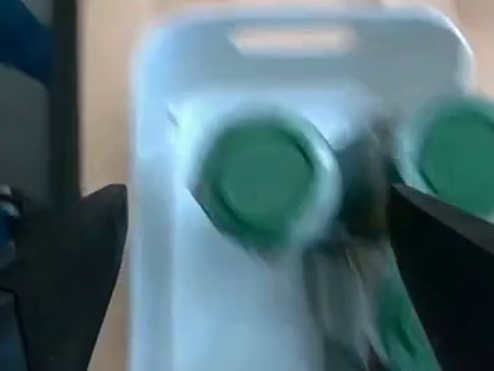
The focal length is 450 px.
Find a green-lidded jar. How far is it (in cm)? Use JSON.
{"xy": [266, 183], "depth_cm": 13.6}
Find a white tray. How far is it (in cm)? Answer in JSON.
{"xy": [220, 320], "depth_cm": 23.4}
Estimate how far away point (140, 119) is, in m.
0.18
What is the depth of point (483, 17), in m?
0.27
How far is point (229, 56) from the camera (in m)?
0.22
